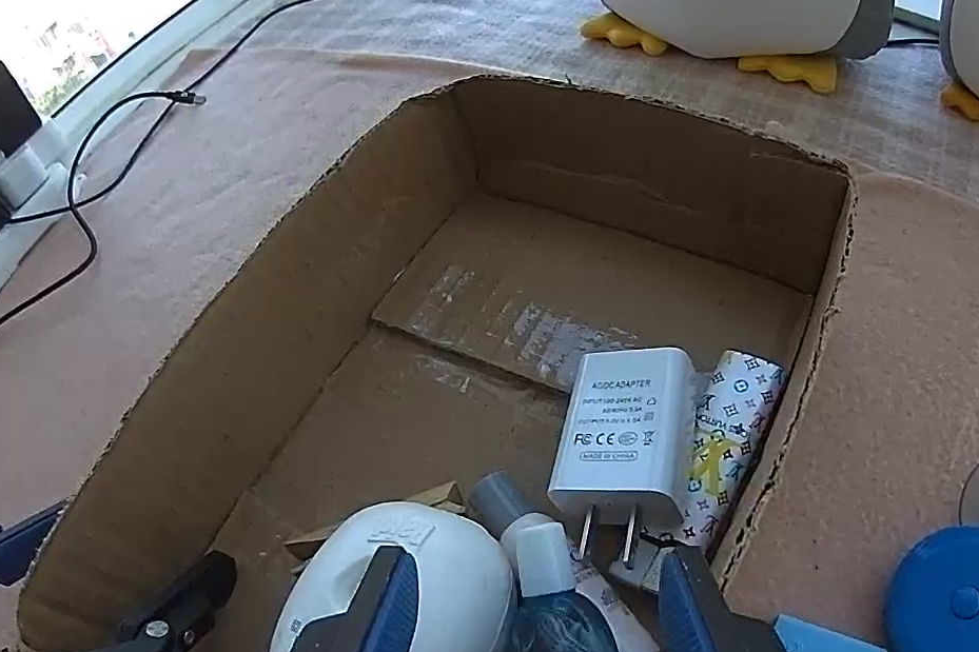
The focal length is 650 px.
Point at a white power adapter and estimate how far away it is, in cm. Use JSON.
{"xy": [624, 454], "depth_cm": 17.0}
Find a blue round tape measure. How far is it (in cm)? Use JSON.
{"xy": [963, 592], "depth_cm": 15.2}
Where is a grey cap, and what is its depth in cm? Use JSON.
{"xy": [494, 501], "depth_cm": 18.5}
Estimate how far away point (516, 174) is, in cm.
26.3
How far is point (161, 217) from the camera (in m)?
0.329
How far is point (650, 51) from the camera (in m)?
0.331
